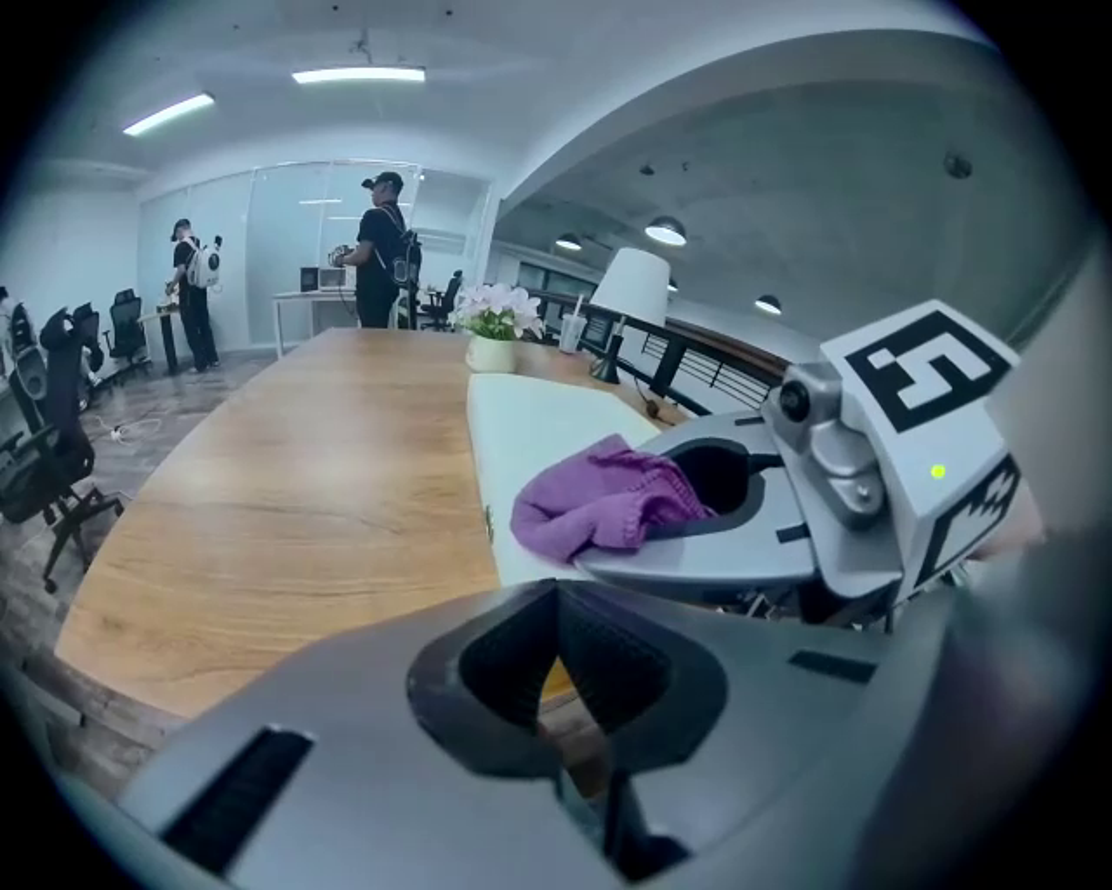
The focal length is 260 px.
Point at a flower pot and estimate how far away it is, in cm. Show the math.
Pixel: (496, 350)
Opposite edges: (466, 353), (515, 353)
Span in pixels = 515 - 466 = 49 px
Physical span ≈ 10.9 cm
Distance from the camera = focal length * physical span / span in pixels = 260 * 10.9 / 49 = 57.8 cm
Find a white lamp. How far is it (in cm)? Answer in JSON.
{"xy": [633, 289], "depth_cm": 59.4}
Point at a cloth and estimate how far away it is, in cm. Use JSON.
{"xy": [603, 499], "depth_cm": 10.4}
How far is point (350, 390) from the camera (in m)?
0.355
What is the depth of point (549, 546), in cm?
11.8
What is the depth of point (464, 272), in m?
4.125
